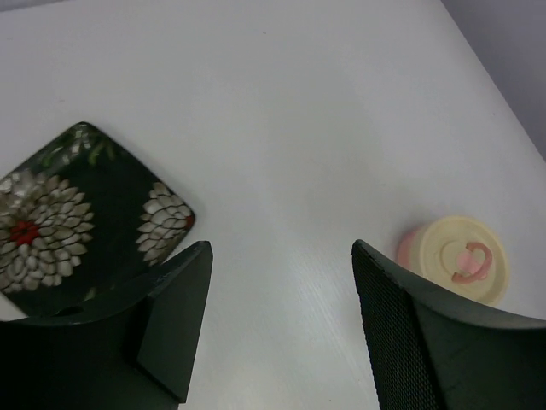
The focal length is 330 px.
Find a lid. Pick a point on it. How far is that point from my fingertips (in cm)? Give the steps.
Where the fingertips would meet: pixel (279, 248), depth: about 14.9 cm
Lid: pixel (463, 258), depth: about 39.1 cm
Ahead = object depth - fingertip depth = 39.1 - 14.9 = 24.2 cm
Right of the fingertips: about 21.9 cm
Down from the fingertips: about 4.3 cm
Straight-line distance = sqrt(ahead^2 + right^2 + down^2) = sqrt(24.2^2 + 21.9^2 + 4.3^2) = 32.9 cm
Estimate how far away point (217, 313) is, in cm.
38.8
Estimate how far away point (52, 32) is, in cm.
44.7
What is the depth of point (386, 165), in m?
0.48
